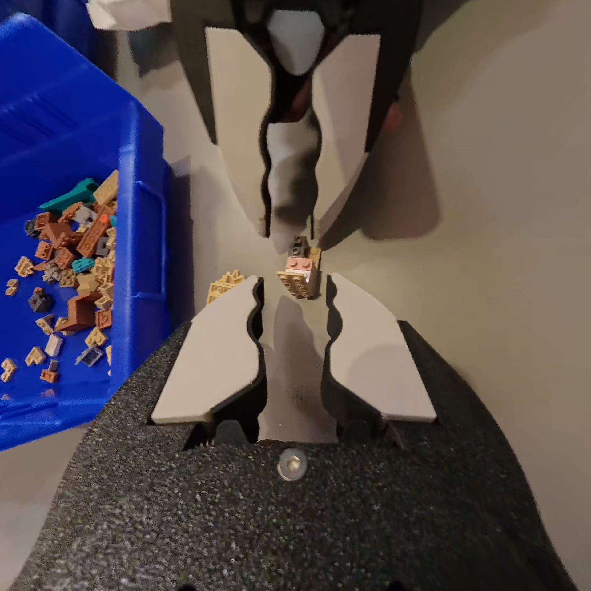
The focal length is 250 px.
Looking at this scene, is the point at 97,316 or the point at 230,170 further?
the point at 97,316

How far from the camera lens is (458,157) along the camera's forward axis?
6.10 inches

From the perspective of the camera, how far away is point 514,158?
146mm

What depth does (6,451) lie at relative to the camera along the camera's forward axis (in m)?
0.23

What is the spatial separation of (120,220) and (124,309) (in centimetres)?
5.9

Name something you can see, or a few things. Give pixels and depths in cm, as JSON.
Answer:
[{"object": "grey table", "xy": [479, 255], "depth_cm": 14.4}, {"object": "blue bin", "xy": [140, 240], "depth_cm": 16.0}]

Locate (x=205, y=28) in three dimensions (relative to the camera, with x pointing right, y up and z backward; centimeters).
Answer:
(-3.6, 10.7, -10.0)

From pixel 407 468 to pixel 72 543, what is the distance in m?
0.06

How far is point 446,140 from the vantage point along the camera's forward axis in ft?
0.52

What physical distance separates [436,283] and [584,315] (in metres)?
0.07

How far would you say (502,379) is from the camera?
0.433 ft

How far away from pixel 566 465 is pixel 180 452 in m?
0.18

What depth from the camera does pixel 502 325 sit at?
0.14m

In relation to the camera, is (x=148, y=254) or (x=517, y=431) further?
(x=148, y=254)

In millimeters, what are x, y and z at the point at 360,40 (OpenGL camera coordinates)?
(26, 101, -98)

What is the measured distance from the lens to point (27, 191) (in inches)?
9.50

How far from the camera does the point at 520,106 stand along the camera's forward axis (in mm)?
149

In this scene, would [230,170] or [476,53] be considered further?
[476,53]
